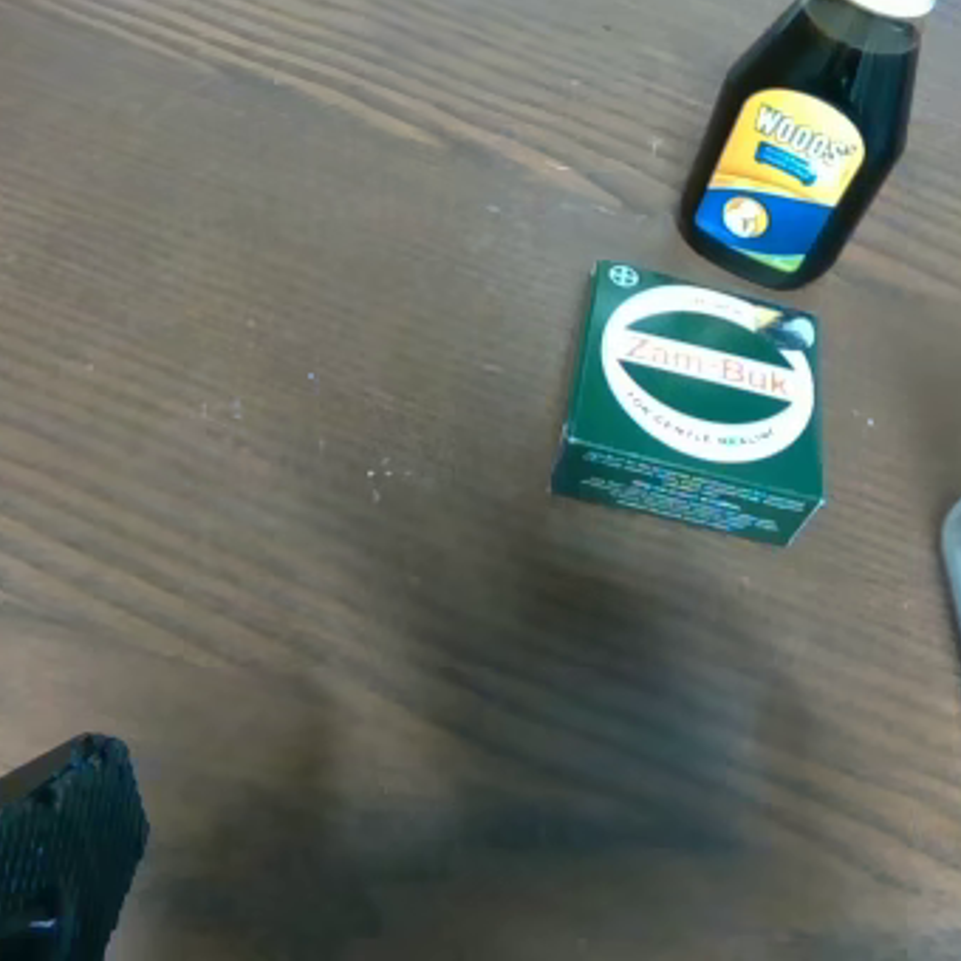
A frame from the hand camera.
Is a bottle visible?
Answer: yes
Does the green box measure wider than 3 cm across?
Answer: yes
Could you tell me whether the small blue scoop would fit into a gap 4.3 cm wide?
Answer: I don't see the small blue scoop anywhere in the frame.
